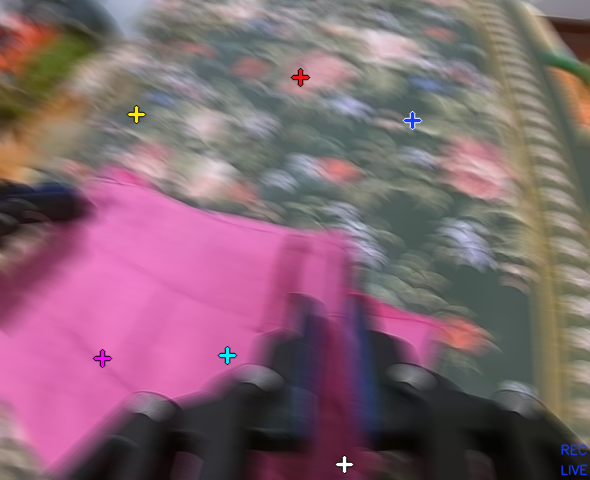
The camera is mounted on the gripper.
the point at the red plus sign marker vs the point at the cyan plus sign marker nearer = The point at the cyan plus sign marker.
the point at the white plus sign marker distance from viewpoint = 117 millimetres.
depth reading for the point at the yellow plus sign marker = 316 millimetres.
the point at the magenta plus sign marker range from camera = 155 millimetres.
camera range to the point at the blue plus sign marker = 229 millimetres.
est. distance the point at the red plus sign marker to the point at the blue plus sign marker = 112 millimetres.
